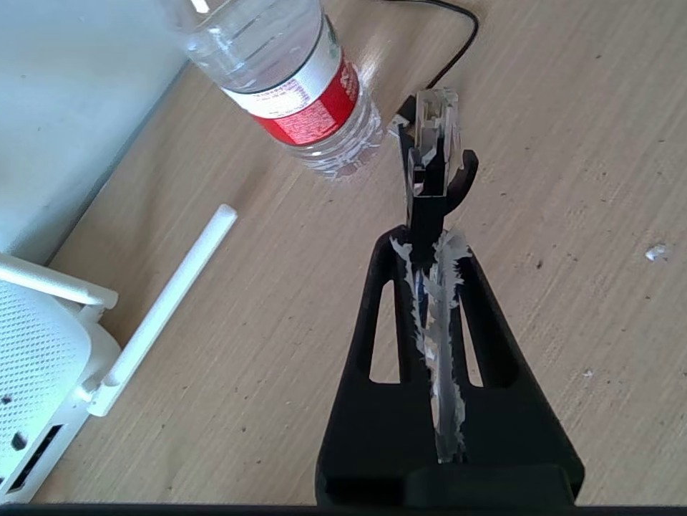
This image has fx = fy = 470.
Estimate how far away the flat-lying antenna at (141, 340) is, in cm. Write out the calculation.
Real span ≈ 17.6 cm
Endpoints: (91, 414), (232, 209)
Span in pixels = √((232 - 91)² + (414 - 209)²) = 249 px
Distance = focal length · real span / span in pixels = 470 · 17.6 / 249 = 33.2 cm
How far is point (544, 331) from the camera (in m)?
0.271
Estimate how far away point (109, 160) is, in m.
0.387
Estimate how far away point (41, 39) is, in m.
0.302
